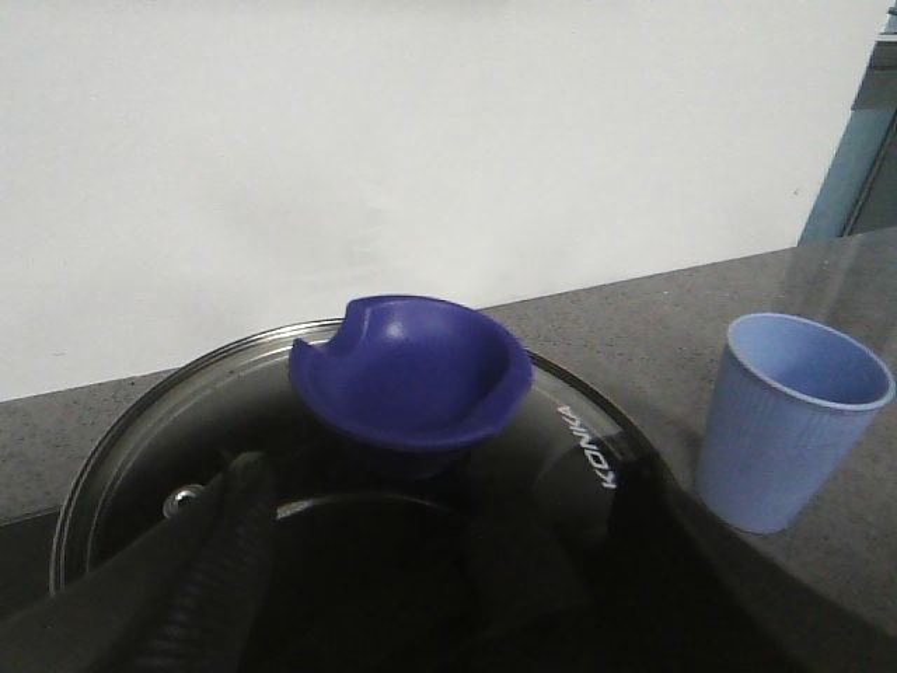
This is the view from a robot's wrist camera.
How far is the pale blue ribbed cup beyond where the jaws currently end, along the gripper axis? Approximately 7.9 in
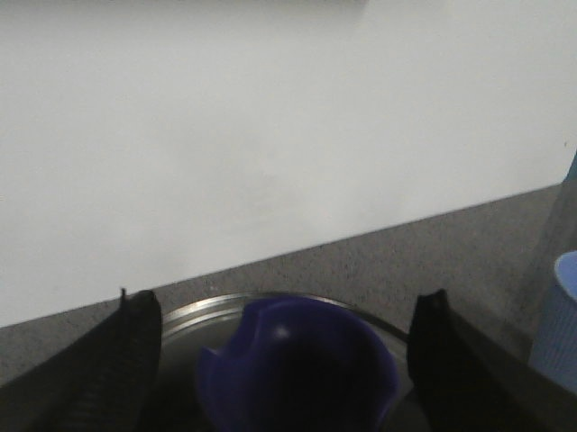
How far is the pale blue ribbed cup beyond where the jaws currently end, along the gripper axis? Approximately 6.4 in
